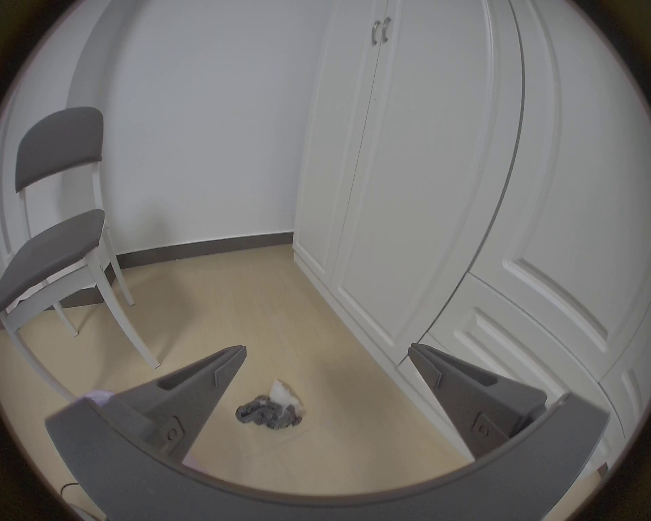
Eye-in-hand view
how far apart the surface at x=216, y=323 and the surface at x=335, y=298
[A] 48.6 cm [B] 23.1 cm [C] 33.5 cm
A
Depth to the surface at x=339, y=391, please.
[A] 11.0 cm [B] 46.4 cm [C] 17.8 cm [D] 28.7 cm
B
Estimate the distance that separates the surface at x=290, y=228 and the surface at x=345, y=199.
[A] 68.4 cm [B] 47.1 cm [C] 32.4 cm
A
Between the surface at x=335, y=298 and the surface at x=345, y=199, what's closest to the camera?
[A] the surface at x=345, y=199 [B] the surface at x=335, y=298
A
